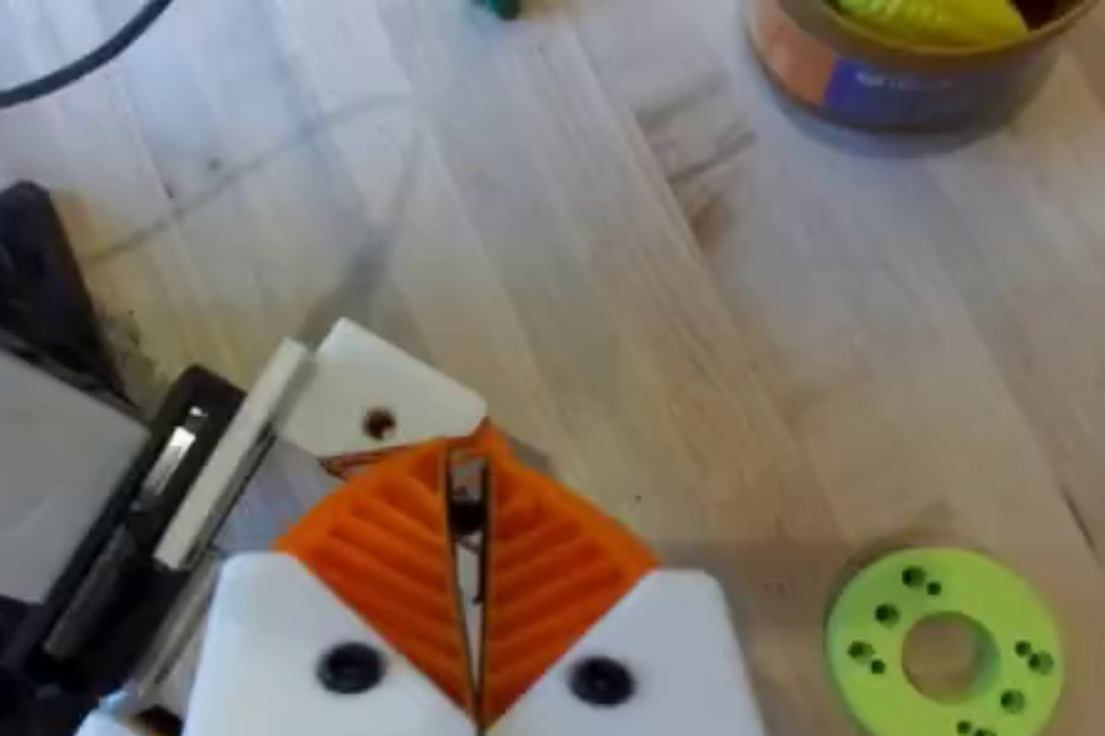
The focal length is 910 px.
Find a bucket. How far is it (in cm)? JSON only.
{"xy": [883, 85], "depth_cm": 35.3}
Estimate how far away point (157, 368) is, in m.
0.463
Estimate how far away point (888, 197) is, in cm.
41.2
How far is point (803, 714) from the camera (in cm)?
39.7
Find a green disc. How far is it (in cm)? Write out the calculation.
Pixel: (967, 729)
Edge pixels: (847, 705), (1044, 606)
Size in the image = √((1044 - 847)² + (705 - 606)²) = 220 px
Physical size ≈ 8.9 cm
Distance from the camera = focal length · physical size / size in the image = 910 · 8.9 / 220 = 36.8 cm
